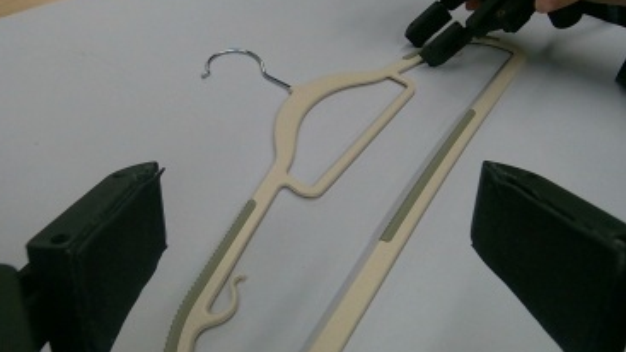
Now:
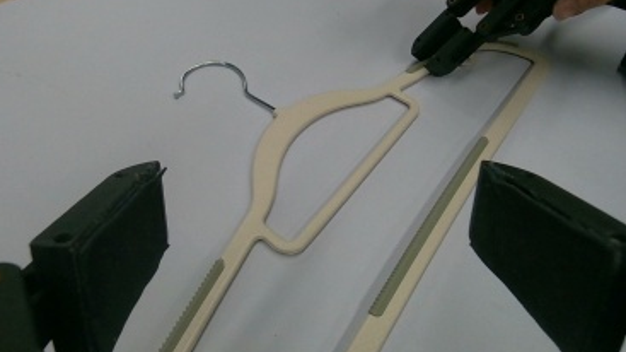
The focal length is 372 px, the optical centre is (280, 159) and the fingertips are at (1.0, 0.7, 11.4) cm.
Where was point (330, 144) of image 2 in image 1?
[339, 115]
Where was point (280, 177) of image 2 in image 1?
[298, 138]
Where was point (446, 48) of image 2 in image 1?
[438, 37]
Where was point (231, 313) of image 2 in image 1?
[262, 241]
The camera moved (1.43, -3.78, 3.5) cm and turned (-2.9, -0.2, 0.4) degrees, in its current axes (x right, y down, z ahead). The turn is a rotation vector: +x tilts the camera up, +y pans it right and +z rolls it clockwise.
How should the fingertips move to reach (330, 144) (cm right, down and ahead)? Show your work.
Match in image 1: (339, 115)
Lens distortion: small
Without the rotation = (339, 115) rotated by (2.9, 0.2, -0.4) degrees = (340, 95)
Parallax in y = 95 - 144 = -49 px
Pixels from centre = 95 - 159 = -64 px
Depth = (focal length × move down - pixels from centre × move ahead) / parallax = (372 × (-3.78) - (-64) × 3.5) / (-49) = (-1406.16 - (-224)) / (-49) = -1182.16 / (-49) = 24.1 cm
Right of the camera = (x - centre x) × depth / focal length = (330 - 280) × 24.1 / 372 = 3.2 cm
Down from the camera = (y - centre y) × depth / focal length = (144 - 159) × 24.1 / 372 = -1.0 cm
From the fingertips = (right, down, depth) - fingertips = (3.2, -1.0, 24.1) - (1.0, 0.7, 11.4) = (2.2, -1.7, 12.7) cm
Is that point where the fingertips would close? no
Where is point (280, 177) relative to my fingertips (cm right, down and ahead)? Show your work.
Match in image 1: (298, 138)
Lens distortion: small
Without the rotation = (298, 138) rotated by (2.9, 0.2, -0.4) degrees = (299, 119)
Parallax in y = 119 - 177 = -58 px
Pixels from centre = 119 - 159 = -40 px
Depth = (focal length × move down - pixels from centre × move ahead) / parallax = (372 × (-3.78) - (-40) × 3.5) / (-58) = (-1406.16 - (-140)) / (-58) = -1266.16 / (-58) = 21.8 cm
Right of the camera = (x - centre x) × depth / focal length = (280 - 280) × 21.8 / 372 = 0.0 cm
Down from the camera = (y - centre y) × depth / focal length = (177 - 159) × 21.8 / 372 = 1.1 cm
From the fingertips = (right, down, depth) - fingertips = (0.0, 1.1, 21.8) - (1.0, 0.7, 11.4) = (-1.0, 0.4, 10.4) cm
Is that point where the fingertips would close? no
